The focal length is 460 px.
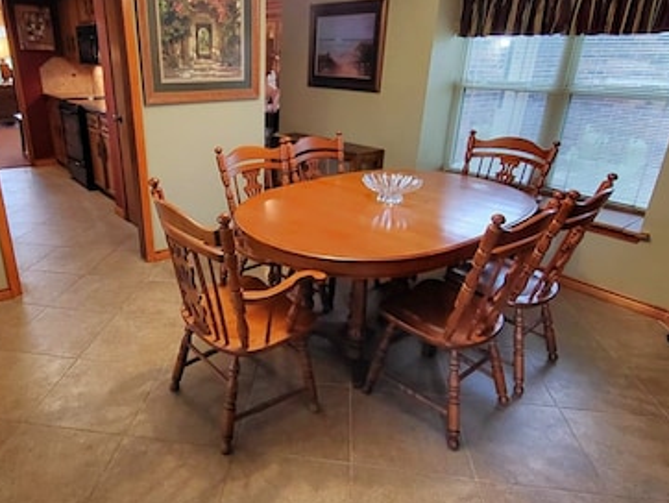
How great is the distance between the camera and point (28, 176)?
5121mm

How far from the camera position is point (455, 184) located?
8.45 ft

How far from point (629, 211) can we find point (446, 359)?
173 cm

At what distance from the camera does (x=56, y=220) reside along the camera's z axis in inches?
150

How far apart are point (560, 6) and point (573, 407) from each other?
2343 mm

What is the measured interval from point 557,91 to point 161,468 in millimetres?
3287

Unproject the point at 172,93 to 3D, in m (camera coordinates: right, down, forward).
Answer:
(-1.11, -1.06, 2.96)

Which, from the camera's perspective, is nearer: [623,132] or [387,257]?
[387,257]

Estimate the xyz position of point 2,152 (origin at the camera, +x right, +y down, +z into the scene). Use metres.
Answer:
(-4.92, -1.46, 6.15)

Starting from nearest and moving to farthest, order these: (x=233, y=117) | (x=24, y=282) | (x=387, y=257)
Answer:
(x=387, y=257)
(x=24, y=282)
(x=233, y=117)

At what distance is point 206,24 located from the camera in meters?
3.00

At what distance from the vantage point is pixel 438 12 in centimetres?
343

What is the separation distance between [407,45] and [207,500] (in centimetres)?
334

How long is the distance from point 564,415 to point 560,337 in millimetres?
684

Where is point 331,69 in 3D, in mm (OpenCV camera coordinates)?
(-73, -1635, 4177)

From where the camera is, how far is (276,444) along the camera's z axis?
1.75m

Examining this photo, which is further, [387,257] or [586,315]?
[586,315]

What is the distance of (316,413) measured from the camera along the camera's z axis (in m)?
1.92

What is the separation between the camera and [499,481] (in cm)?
172

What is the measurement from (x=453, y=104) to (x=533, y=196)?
1521 mm

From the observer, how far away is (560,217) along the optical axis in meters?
1.62

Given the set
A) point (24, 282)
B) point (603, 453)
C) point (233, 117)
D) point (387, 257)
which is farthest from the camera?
point (233, 117)
